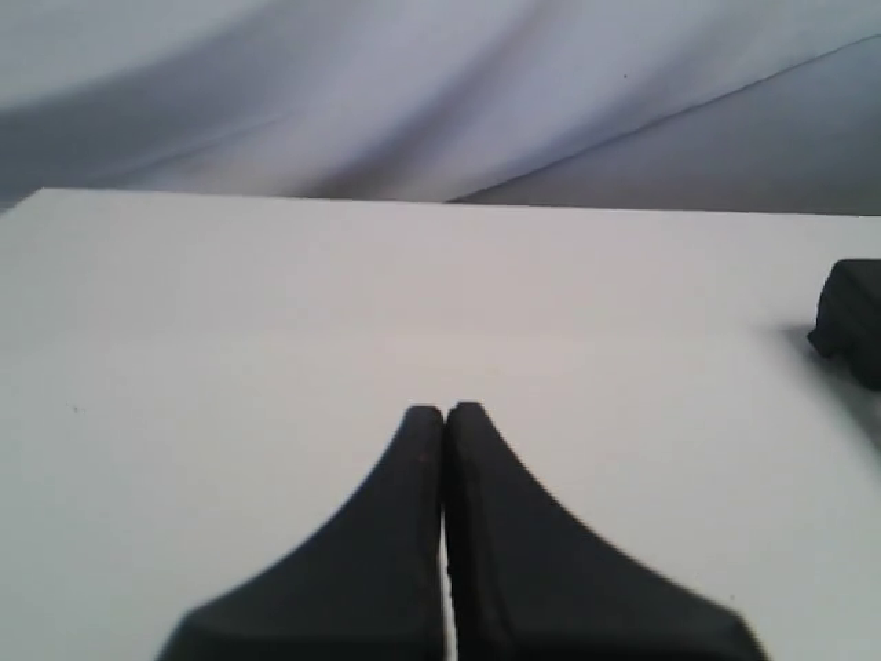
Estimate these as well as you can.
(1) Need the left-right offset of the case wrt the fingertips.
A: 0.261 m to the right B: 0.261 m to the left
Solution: A: 0.261 m to the right
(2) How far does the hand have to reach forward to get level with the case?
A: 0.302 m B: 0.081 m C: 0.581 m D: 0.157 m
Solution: A: 0.302 m
